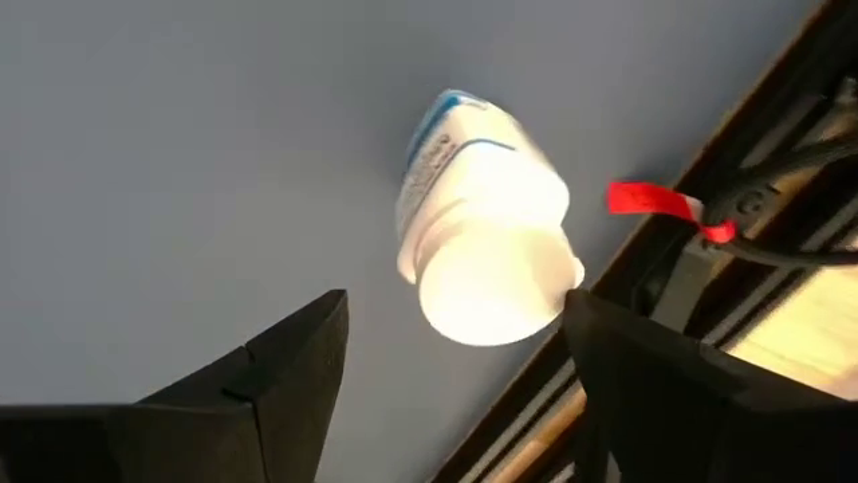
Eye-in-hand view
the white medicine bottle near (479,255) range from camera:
0.10 m
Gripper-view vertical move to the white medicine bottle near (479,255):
up
